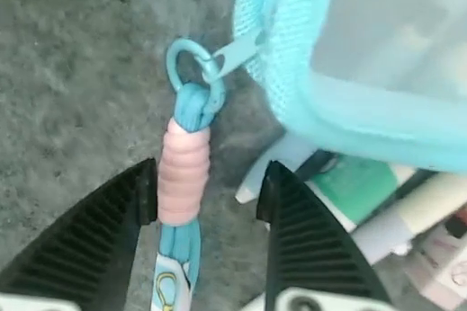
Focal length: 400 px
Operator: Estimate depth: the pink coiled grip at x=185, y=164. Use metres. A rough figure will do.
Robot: 0.13
